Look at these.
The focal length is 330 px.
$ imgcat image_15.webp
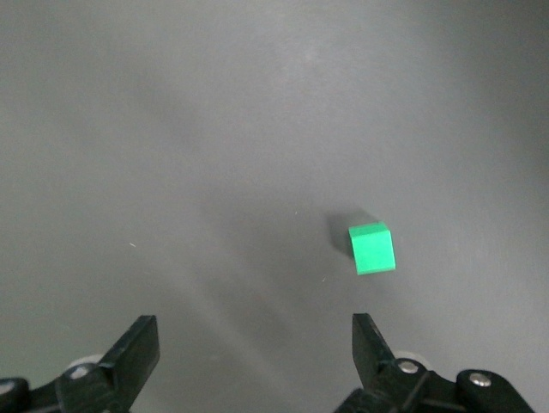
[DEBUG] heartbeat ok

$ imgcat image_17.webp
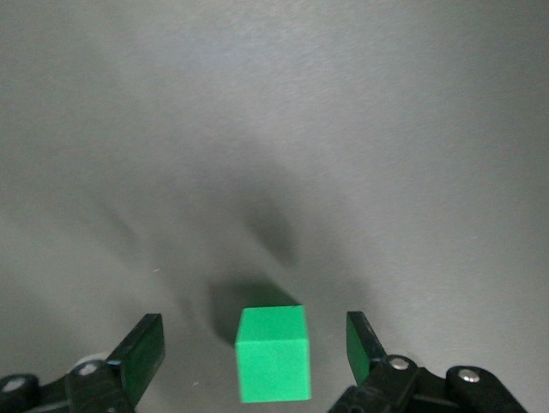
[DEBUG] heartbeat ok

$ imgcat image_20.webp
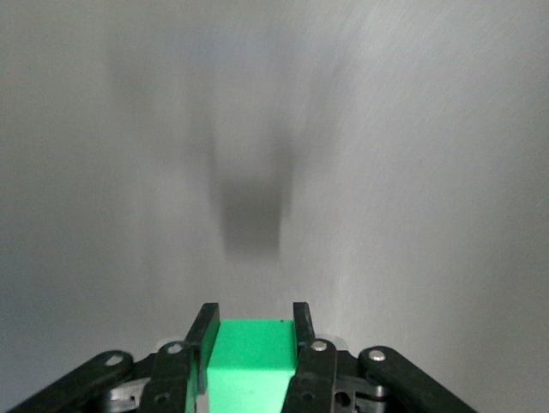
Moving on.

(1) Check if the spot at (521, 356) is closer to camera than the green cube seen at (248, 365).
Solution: no
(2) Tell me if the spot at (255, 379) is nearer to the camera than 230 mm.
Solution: yes
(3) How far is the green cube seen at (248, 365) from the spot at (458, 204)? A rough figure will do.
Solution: ~157 mm
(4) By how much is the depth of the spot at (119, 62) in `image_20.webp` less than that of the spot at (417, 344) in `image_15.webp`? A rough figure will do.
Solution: 152 mm
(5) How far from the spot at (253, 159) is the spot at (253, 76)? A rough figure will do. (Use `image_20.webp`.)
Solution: ~48 mm
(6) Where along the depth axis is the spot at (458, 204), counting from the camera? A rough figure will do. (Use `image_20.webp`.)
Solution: ~203 mm
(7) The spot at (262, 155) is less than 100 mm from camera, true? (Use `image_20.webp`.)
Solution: no
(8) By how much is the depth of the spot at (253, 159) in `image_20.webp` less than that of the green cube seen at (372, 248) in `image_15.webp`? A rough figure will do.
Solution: 97 mm
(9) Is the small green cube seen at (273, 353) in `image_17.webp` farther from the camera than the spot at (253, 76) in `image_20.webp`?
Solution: no
